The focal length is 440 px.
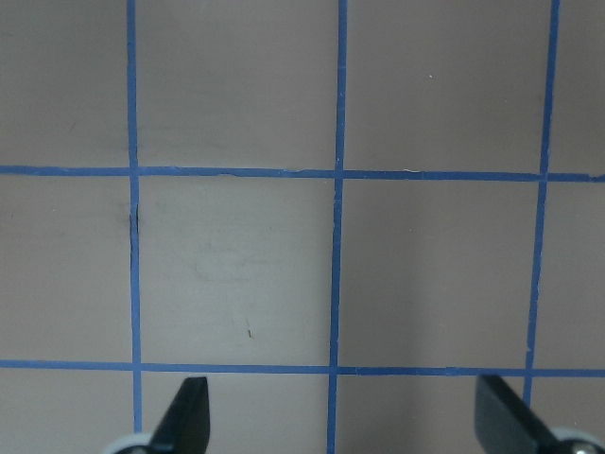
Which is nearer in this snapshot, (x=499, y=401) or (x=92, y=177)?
(x=499, y=401)

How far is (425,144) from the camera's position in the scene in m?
0.511

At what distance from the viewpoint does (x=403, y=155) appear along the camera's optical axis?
512mm

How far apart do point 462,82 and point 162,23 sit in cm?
35.1

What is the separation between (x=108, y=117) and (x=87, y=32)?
3.86 inches

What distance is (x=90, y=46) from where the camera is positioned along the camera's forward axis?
0.500 metres

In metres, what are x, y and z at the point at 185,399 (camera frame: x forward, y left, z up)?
(0.129, 0.036, -0.051)

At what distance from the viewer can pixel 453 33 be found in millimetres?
499

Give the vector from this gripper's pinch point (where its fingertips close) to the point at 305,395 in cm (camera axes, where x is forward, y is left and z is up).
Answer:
(37.8, 1.3, -15.0)

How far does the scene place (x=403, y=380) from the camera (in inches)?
21.13

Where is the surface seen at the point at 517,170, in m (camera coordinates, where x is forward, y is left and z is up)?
(0.513, -0.248, 0.065)

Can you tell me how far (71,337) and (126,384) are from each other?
0.088 metres

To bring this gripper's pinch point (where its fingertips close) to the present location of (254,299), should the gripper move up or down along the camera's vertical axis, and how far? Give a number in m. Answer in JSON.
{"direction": "down", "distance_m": 0.030}

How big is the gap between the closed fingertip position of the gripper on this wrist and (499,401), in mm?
56

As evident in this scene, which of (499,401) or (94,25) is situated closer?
(499,401)

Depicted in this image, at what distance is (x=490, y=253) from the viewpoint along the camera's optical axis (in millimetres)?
522

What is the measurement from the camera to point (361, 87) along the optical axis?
0.505 m

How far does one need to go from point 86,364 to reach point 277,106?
390 millimetres

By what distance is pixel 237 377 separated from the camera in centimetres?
53.7

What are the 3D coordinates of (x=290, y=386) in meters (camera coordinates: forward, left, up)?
(0.537, 0.020, -0.197)

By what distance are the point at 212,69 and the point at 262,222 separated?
185 millimetres

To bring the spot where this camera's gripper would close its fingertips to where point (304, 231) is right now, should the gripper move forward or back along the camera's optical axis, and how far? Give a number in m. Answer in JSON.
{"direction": "forward", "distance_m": 0.359}

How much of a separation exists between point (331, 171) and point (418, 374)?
26.9 centimetres

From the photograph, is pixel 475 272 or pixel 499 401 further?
pixel 475 272

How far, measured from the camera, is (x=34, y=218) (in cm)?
51.8
